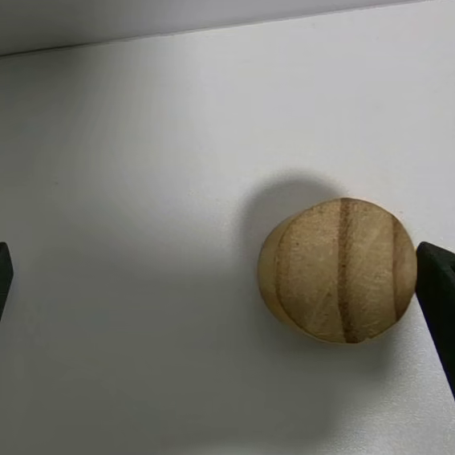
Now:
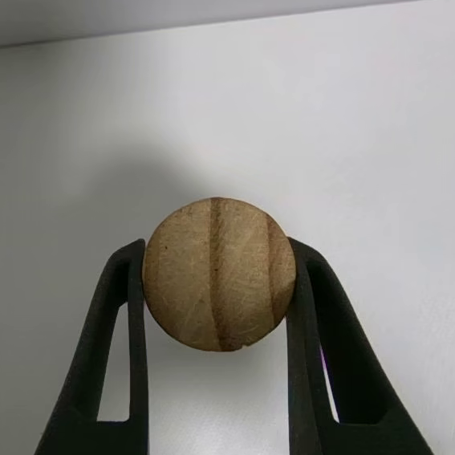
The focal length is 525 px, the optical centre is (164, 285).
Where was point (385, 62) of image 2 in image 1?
[398, 68]
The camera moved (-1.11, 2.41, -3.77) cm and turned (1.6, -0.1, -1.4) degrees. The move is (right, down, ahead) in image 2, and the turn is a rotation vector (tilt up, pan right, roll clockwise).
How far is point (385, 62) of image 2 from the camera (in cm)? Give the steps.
Same point in image 1: (398, 68)
Lens distortion: small
With the camera's turn undone = (398, 68) rotated by (-1.6, 0.1, 1.4) degrees = (402, 91)
Parallax in y = 91 - 62 = 29 px
Pixels from centre = 91 - 285 = -194 px
Depth = (focal length × move down - pixels from centre × move ahead) / parallax = (525 × 2.41 - (-194) × (-3.77)) / 29 = (1265.25 - 731.38) / 29 = 533.87 / 29 = 18.4 cm
